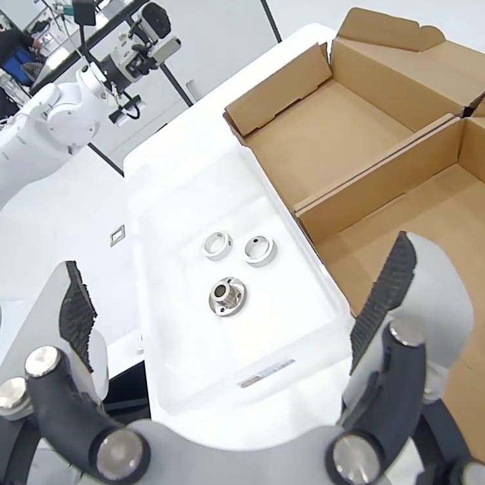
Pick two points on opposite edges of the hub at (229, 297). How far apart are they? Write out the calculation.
Actual span ≈ 4.9 cm
Edges: (209, 297), (246, 297)
Span in pixels = 246 - 209 = 37 px
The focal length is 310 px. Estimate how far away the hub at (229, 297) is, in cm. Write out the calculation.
Distance from the camera = focal length · actual span / span in pixels = 310 · 4.9 / 37 = 41.1 cm
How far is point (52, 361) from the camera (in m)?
0.076
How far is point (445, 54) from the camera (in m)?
0.570
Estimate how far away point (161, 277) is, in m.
0.521
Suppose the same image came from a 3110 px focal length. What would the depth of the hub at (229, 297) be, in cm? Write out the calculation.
Distance from the camera = focal length · actual span / span in pixels = 3110 · 4.9 / 37 = 411.9 cm
